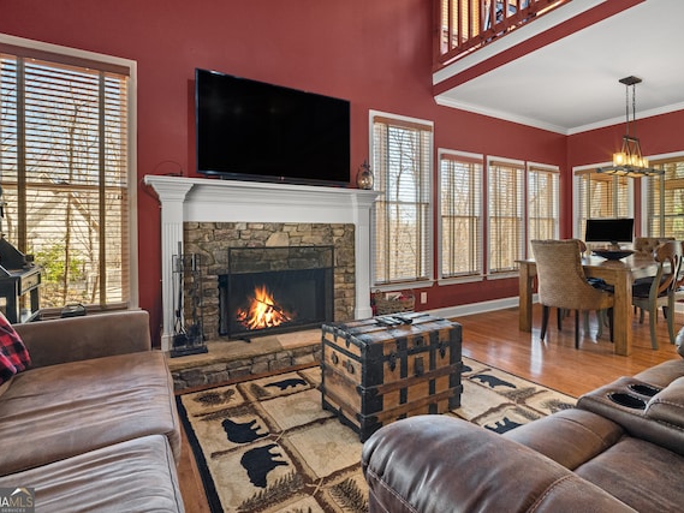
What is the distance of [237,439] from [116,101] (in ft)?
8.79

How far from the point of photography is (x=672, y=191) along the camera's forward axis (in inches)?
197

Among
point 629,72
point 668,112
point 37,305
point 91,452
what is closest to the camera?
point 91,452

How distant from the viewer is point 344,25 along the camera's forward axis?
3.94 m

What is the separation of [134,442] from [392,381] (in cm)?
124

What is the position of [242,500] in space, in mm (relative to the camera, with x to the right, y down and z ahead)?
(-401, 980, 1509)

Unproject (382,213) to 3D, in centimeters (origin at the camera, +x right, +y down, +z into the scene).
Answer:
(46, -49, 425)

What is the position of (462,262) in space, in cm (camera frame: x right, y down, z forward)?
(157, 8, 492)

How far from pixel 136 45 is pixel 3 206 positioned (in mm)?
1564

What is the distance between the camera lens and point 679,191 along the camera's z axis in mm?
4938

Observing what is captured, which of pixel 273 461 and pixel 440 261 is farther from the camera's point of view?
pixel 440 261

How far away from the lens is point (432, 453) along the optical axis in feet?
2.12

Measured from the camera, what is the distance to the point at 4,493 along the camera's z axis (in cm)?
91

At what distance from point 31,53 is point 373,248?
3.26 m

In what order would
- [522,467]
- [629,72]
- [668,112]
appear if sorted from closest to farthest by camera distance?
[522,467], [629,72], [668,112]

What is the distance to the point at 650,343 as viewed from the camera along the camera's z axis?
358cm

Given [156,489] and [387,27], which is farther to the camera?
[387,27]

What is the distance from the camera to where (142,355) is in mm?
1914

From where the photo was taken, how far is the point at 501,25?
12.5ft

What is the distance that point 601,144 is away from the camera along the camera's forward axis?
565 centimetres

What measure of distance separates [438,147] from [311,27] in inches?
77.9

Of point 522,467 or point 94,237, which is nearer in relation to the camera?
point 522,467

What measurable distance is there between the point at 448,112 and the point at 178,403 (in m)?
4.35
